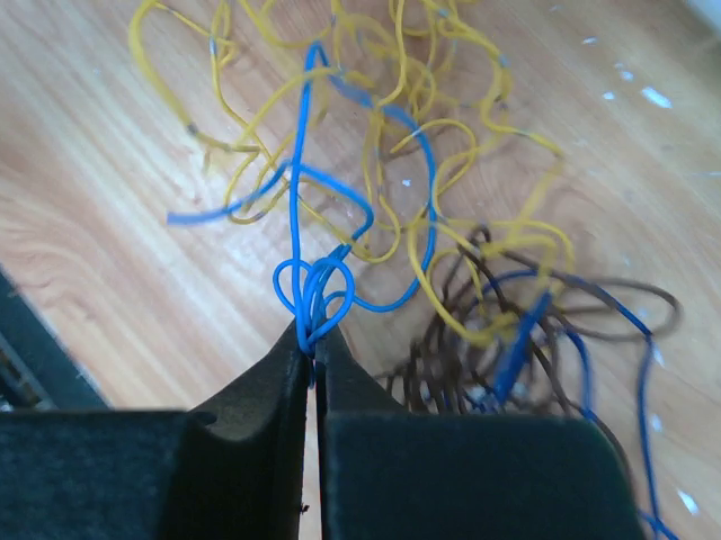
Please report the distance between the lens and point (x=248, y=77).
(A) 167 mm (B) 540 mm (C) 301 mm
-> A
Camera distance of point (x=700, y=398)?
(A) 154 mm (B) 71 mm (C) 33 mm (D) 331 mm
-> A
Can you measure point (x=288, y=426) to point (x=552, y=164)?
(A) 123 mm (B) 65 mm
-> A
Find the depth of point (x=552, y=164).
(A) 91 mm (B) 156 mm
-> B
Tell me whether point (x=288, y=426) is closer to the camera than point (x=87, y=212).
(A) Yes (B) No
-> A
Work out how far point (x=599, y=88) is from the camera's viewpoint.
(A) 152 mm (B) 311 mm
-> A
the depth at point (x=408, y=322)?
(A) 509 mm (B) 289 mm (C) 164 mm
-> C
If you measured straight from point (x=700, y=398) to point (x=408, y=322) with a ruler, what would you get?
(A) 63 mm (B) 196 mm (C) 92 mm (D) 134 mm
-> C
